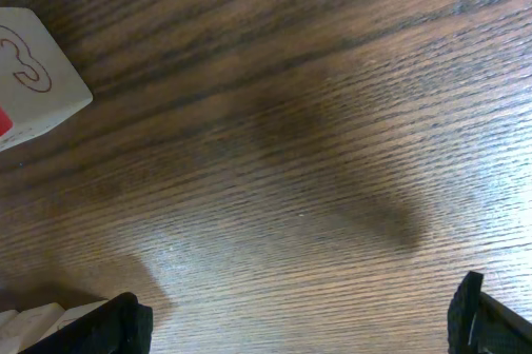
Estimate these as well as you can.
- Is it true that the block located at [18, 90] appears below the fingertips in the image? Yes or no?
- No.
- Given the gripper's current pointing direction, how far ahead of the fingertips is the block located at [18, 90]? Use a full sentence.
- Only counting the approach direction, the block located at [18, 90] is forward of the fingertip plane by 20 millimeters.
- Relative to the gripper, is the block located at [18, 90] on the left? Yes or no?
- yes
